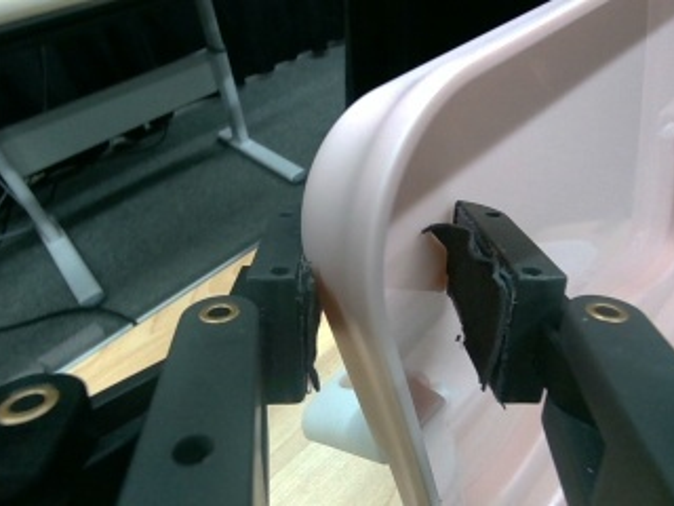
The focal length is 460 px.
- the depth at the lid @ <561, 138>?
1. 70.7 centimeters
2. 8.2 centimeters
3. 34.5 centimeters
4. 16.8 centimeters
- 4
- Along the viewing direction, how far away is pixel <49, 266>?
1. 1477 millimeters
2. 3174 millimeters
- 1
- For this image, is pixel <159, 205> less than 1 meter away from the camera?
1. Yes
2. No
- 2
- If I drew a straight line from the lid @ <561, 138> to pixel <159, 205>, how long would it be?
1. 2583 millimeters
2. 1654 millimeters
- 2
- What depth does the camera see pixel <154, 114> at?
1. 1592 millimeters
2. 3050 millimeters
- 1
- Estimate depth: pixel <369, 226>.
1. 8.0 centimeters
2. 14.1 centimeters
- 1
